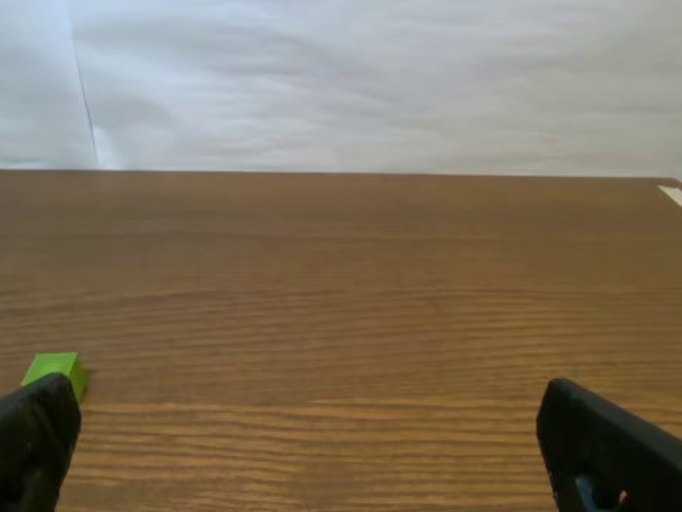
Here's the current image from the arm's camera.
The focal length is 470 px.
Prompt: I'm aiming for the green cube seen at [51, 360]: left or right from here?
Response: Left.

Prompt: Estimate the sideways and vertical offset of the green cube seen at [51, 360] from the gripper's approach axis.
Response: 17.0 cm to the left; 13.0 cm down.

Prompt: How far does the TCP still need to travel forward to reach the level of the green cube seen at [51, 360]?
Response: About 16.2 cm.

